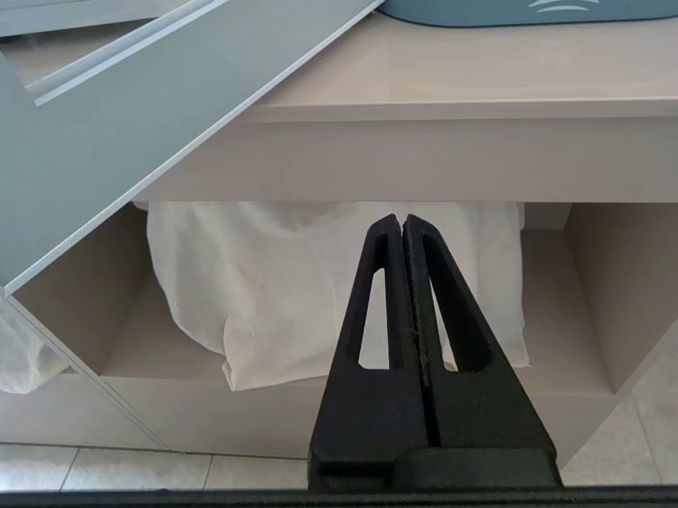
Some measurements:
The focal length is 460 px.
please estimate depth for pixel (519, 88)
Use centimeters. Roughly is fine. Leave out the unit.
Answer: 33
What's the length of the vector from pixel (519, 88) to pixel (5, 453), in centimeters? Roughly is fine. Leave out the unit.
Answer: 136
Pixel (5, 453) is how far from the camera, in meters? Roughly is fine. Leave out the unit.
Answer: 1.13
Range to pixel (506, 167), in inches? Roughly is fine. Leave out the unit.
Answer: 15
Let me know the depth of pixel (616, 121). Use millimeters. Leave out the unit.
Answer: 326
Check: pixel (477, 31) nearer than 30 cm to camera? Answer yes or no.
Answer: No
